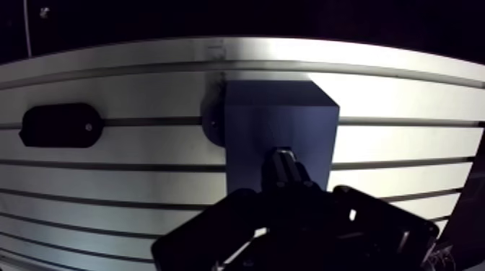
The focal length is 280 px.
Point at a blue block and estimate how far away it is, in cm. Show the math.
Location: (252, 118)
Opposite edges: (224, 136), (335, 136)
Size in pixels = 335 − 224 = 111 px
Actual size ≈ 7.3 cm
Distance = focal length × actual size ÷ size in pixels = 280 × 7.3 ÷ 111 = 18.4 cm
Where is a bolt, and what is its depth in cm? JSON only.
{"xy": [281, 161], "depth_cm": 16.3}
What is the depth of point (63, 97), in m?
0.238
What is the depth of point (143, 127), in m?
0.252
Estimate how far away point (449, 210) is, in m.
0.299
